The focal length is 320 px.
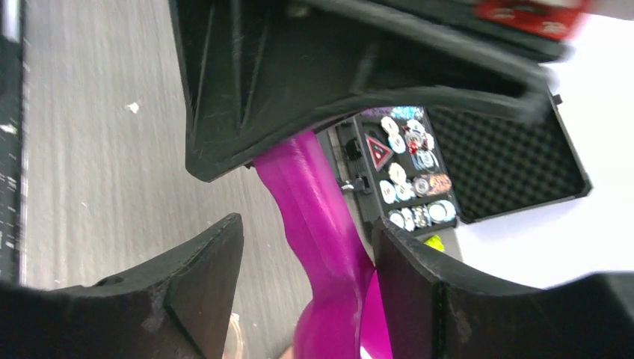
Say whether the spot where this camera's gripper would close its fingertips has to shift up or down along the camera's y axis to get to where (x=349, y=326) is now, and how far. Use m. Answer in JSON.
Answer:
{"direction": "down", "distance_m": 0.035}

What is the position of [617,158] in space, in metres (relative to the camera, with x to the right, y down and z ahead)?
(0.484, -0.039, 0.508)

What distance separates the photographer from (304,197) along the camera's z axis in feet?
0.398

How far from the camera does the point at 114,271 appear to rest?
1.076ft

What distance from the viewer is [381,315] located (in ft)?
0.424

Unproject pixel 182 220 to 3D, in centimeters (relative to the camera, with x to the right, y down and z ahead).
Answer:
(-15.5, 4.4, 38.3)

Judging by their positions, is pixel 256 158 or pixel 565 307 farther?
pixel 256 158

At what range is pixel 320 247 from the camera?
12.3 centimetres

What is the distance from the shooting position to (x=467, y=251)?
0.700 m

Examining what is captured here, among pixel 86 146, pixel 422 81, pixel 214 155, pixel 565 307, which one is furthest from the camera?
pixel 86 146

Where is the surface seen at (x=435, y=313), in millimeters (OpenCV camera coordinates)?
(28, 30, 74)

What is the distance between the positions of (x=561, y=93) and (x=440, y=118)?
203 mm

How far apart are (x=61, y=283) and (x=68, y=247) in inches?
1.30

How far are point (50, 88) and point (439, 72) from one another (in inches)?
16.68

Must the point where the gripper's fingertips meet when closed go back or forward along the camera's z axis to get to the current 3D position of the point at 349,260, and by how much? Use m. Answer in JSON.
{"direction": "back", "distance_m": 0.027}

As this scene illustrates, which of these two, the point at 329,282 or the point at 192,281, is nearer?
the point at 192,281

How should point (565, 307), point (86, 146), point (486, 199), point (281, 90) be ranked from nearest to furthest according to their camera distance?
1. point (565, 307)
2. point (281, 90)
3. point (86, 146)
4. point (486, 199)

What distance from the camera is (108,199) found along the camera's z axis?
0.345m

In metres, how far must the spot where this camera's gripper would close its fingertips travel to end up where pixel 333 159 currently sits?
0.382

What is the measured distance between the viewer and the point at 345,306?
0.399ft

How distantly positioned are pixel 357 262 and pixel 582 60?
0.650m

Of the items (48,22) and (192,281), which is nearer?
(192,281)

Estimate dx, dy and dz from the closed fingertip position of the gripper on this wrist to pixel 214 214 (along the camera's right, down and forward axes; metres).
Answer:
(-0.121, 0.021, 0.259)

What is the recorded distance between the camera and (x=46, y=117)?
33.6 cm

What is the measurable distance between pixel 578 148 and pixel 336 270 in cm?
62.3

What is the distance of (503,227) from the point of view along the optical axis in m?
0.644

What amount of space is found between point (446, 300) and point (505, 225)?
0.677m
